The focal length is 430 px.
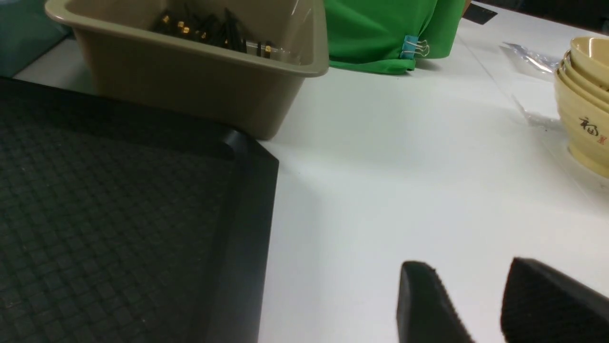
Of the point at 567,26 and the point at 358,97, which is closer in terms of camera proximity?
the point at 358,97

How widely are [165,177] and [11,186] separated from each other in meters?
0.099

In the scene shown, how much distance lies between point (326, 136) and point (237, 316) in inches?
9.97

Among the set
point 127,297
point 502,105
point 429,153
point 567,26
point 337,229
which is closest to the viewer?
point 127,297

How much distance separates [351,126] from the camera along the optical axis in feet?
1.562

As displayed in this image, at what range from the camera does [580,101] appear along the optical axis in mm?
465

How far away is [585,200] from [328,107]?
287 millimetres

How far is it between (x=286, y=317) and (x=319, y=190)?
0.435ft

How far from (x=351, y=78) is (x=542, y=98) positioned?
0.994 feet

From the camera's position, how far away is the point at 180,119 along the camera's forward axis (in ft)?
1.251

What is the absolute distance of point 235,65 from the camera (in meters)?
0.342

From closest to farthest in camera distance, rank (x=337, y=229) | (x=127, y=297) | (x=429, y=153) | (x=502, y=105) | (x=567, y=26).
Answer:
(x=127, y=297) < (x=337, y=229) < (x=429, y=153) < (x=502, y=105) < (x=567, y=26)

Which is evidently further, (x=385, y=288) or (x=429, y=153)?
(x=429, y=153)

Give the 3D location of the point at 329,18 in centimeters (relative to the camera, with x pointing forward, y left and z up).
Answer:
(58.7, -2.2, 21.8)

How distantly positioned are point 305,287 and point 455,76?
0.496m

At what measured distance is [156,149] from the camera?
36.0 cm

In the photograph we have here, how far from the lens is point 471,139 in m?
0.506

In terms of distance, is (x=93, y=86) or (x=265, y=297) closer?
(x=265, y=297)

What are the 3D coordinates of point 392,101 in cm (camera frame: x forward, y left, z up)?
(54.9, -10.1, 9.9)

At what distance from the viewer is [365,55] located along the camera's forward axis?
62.1 centimetres

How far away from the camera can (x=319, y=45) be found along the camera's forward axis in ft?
1.295

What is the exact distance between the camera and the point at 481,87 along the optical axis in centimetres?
64.7

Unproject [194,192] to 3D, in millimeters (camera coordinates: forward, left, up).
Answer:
(326, 89, -10)
